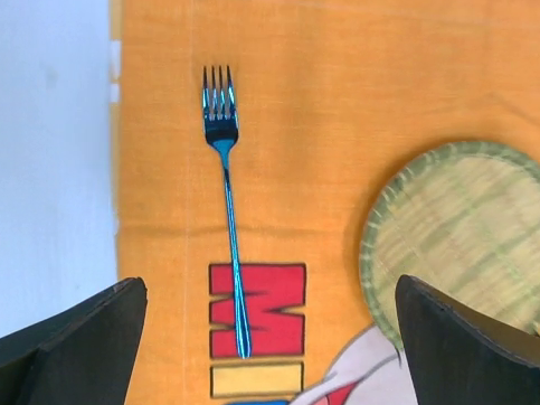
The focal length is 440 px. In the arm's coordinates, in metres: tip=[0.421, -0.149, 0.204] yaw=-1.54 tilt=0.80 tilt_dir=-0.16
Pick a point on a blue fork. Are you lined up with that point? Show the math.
Blue fork: at (228, 220)
Where the gripper would land if it went straight down: (226, 238)
Offset right in the picture ≈ 0.002 m
Offset up in the picture ≈ 0.013 m
Picture right, in the arm's axes = (cos(yaw), sin(yaw)) = (cos(-1.54), sin(-1.54)) = (0.031, -1.000)
Picture up, in the arm's axes = (-sin(yaw), cos(yaw)) = (1.000, 0.031)
Move = offset right × picture right + offset up × picture up = 0.002 × (0.031, -1.000) + 0.013 × (1.000, 0.031) = (0.013, -0.002) m
Goal = tip + move = (0.421, -0.149) + (0.013, -0.002) = (0.434, -0.151) m
Distance to move = √(0.013² + (-0.002)²) = 0.013 m
Lined up (within 0.02 m)? 0.013 < 0.02, so yes
